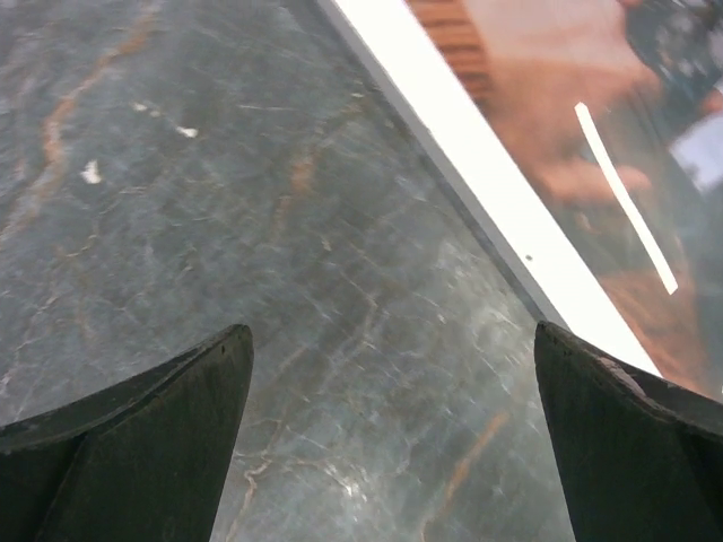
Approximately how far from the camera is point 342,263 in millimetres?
251

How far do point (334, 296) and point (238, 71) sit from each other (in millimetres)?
121

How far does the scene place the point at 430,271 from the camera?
257mm

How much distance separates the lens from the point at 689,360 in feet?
0.877

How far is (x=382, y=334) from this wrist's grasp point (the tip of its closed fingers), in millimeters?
105

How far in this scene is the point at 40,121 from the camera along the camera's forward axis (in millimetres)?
233

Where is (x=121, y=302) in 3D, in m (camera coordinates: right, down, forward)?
(-0.112, 0.015, 0.236)

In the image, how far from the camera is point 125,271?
0.237 meters

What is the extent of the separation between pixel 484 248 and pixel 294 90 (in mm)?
128

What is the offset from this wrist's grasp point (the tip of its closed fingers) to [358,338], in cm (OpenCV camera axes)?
(-1.0, 1.5, 10.2)

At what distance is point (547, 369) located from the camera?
0.433 feet

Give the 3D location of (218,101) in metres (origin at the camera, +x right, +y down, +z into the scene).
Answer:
(-0.069, -0.083, 0.243)

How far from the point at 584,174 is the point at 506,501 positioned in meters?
0.185

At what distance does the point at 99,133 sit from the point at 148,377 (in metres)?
0.177

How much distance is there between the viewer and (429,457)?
255mm

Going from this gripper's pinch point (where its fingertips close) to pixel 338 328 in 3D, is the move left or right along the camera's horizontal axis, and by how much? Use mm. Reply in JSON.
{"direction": "left", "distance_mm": 21}

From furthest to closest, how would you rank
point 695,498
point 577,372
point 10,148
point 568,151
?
1. point 568,151
2. point 10,148
3. point 577,372
4. point 695,498

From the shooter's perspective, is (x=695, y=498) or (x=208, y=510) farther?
(x=208, y=510)

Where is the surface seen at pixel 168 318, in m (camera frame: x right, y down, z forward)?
(-0.091, 0.023, 0.239)

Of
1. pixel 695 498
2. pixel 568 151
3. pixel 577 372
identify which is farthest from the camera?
pixel 568 151

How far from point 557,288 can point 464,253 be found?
0.178ft

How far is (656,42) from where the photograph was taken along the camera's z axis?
0.874 feet

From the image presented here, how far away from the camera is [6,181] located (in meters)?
0.231

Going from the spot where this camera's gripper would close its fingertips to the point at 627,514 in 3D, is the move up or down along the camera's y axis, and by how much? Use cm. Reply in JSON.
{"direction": "down", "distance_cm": 2.6}

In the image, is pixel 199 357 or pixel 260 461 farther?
pixel 260 461

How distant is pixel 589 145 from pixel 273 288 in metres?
0.187

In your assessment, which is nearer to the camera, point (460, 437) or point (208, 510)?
point (208, 510)
